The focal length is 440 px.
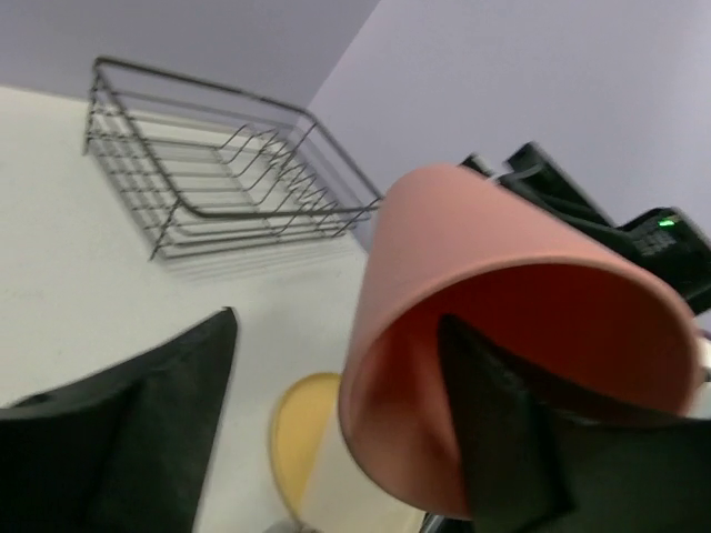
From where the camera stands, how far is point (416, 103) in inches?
31.26

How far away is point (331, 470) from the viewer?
18.09 inches

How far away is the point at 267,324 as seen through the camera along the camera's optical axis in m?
0.546

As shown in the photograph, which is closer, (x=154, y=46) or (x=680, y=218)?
(x=680, y=218)

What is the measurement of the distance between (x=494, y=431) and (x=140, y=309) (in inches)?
17.12

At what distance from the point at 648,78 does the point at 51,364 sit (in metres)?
0.790

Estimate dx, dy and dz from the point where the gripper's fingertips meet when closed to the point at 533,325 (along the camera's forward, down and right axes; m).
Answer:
(0.009, 0.003, 0.071)

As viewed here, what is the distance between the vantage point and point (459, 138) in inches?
29.88

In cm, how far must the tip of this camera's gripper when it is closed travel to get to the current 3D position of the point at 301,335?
43.5

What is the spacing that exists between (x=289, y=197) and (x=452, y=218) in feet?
2.263

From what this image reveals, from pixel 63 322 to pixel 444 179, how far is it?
37.5 centimetres

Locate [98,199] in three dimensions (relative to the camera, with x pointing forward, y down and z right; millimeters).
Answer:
(505, -82, -299)

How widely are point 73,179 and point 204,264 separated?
0.580 feet

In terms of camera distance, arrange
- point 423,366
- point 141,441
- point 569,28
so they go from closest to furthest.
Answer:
1. point 141,441
2. point 423,366
3. point 569,28

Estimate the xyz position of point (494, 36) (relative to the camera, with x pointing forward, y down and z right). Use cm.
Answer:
(70.6, -38.2, 23.1)

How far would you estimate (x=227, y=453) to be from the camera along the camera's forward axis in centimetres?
40.5

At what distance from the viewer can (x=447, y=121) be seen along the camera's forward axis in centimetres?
76.7

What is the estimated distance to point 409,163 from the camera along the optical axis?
0.816 metres

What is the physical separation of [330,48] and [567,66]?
41.9 cm

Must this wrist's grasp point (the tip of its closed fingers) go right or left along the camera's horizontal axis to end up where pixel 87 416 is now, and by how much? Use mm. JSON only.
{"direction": "left", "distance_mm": 36}

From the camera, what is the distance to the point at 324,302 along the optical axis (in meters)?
0.654

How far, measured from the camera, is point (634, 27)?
23.80 inches

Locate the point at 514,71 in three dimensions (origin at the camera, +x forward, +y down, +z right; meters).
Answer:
(0.697, -0.320, 0.260)

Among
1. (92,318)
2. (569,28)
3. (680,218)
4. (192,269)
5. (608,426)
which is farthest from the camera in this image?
(569,28)

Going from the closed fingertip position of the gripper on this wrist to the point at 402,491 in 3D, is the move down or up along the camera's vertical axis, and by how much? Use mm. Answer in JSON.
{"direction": "down", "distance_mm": 46}

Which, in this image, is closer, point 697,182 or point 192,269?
point 192,269

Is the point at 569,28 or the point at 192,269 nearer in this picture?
the point at 192,269
